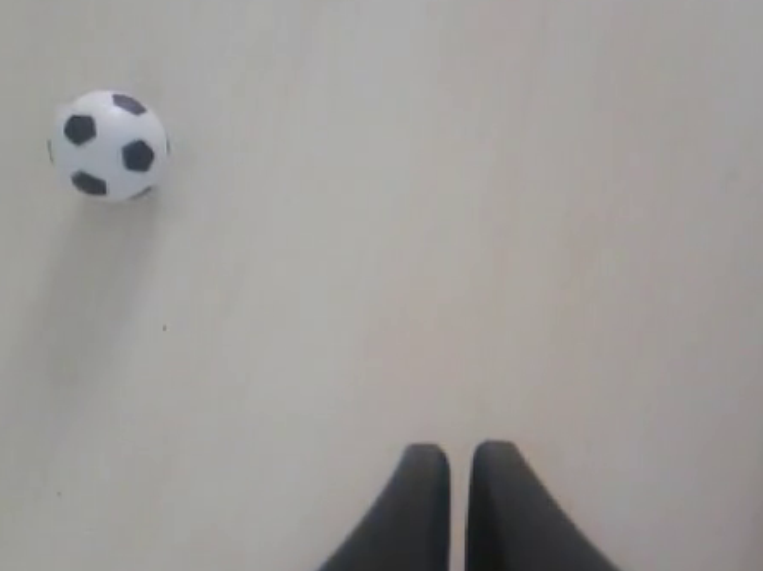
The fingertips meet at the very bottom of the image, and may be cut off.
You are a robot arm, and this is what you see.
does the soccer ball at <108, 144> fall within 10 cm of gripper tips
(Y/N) N
